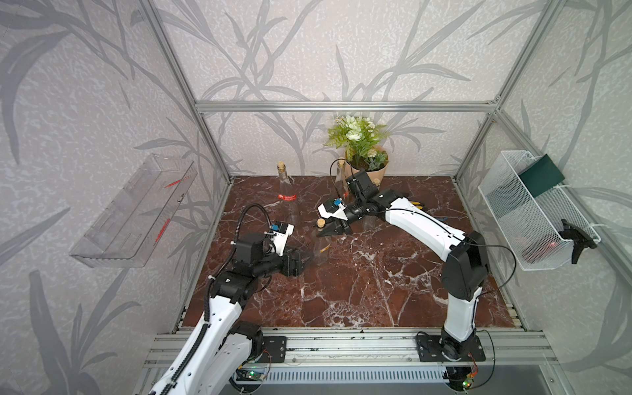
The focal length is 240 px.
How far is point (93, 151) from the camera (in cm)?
58.2
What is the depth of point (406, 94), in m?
0.954
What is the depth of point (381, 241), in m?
0.997
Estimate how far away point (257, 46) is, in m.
0.821
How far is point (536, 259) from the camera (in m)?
0.667
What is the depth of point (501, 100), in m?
0.929
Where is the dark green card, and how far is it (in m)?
(539, 177), 0.742 m
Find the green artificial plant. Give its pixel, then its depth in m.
(361, 138), 0.960 m
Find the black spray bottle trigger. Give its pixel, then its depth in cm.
(582, 239), 55.2 cm
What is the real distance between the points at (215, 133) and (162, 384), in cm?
92.4
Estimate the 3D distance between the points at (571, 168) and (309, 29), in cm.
89.0
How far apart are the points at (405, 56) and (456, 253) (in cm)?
71.0
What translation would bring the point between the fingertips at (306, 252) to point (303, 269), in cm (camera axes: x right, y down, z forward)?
-0.2, 2.9, -7.4
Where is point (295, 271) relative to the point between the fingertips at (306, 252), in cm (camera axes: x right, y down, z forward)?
-2.2, 3.1, -9.0
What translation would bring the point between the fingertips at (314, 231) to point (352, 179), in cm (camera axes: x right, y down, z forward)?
11.1, -15.3, -5.2
